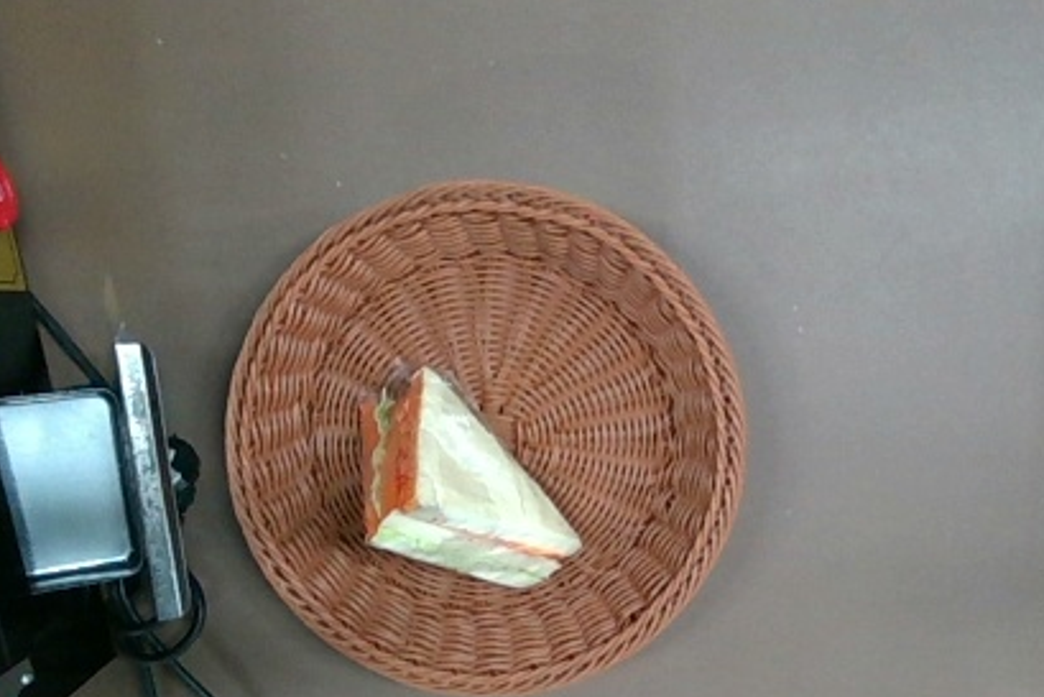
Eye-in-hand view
[request] Quick check: width of the round reddish woven basket? Measure in cm. Round it. Return JSON.
[reply] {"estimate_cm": 29}
[request] distance from camera to the round reddish woven basket? Measure in cm. Round it. Return JSON.
[reply] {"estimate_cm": 58}
